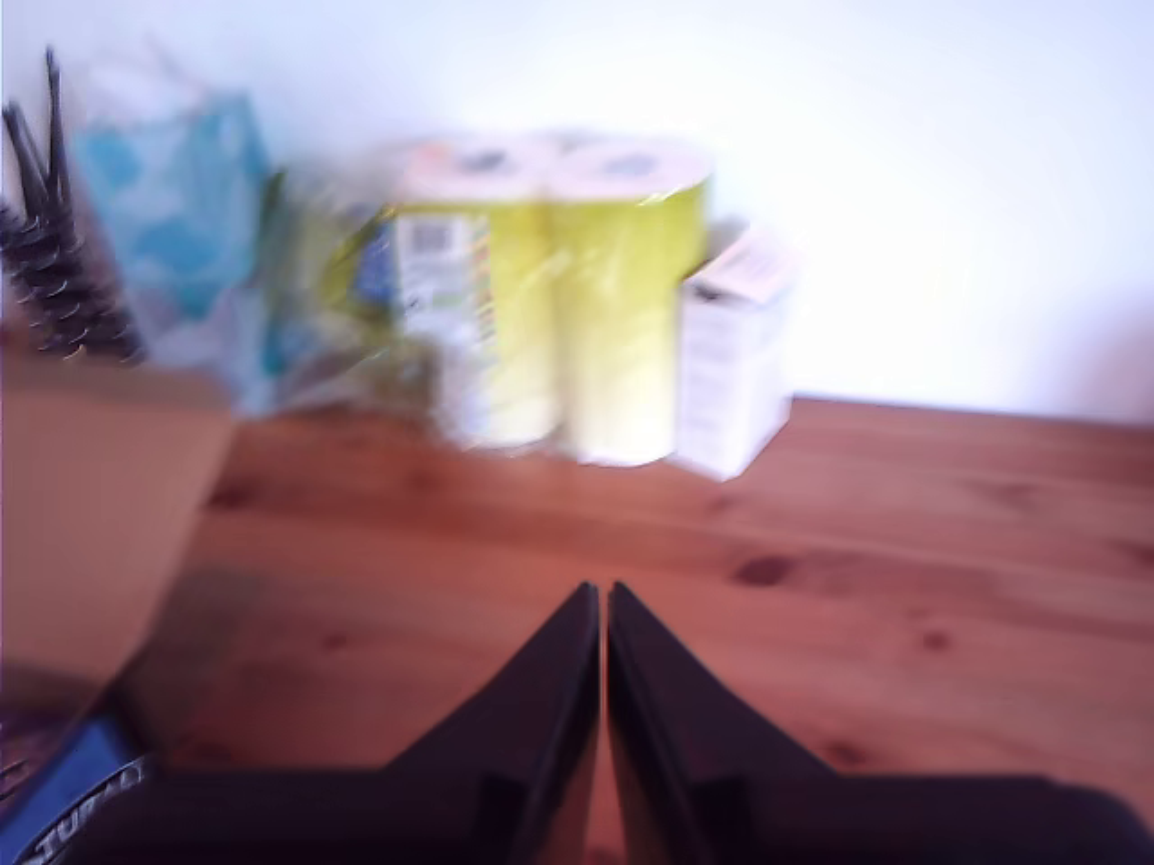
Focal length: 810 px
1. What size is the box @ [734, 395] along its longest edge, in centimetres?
That's around 18.4 centimetres.
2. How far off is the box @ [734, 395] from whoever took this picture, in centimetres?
Estimated at 59.4 centimetres.
